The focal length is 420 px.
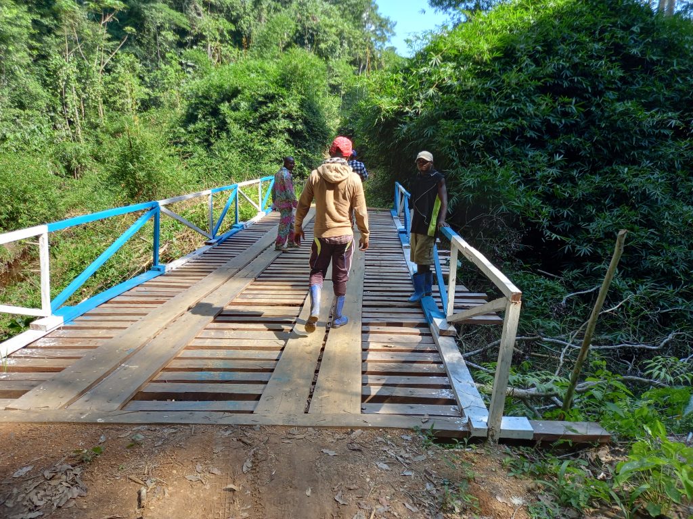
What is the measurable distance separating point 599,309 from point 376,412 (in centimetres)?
137

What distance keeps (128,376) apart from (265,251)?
4.42 metres

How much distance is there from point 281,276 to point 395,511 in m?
4.14

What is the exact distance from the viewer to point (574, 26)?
28.6 ft

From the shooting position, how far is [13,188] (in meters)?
9.55

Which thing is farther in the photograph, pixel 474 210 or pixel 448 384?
pixel 474 210

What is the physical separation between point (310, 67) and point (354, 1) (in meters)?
26.1

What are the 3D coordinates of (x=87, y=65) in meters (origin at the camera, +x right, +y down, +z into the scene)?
(-11.71, -8.77, 18.97)

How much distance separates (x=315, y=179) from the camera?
11.6 ft

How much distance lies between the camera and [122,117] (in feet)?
56.5

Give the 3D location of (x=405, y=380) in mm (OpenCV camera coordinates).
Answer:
(422, 860, 2986)

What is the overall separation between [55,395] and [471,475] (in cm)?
248

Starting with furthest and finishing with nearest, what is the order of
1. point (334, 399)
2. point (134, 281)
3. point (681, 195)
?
point (681, 195)
point (134, 281)
point (334, 399)

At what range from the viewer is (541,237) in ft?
26.3

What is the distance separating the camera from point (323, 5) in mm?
31250

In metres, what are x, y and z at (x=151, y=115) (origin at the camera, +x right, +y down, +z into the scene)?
(-9.29, -6.84, 19.95)

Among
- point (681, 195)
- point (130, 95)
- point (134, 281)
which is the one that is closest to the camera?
point (134, 281)

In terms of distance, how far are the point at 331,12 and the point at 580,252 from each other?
30966 mm

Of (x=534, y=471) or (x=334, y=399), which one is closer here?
(x=534, y=471)

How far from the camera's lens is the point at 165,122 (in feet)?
64.0

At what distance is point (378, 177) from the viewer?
16312 millimetres

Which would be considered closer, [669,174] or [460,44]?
[669,174]

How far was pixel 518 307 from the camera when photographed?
86.2 inches
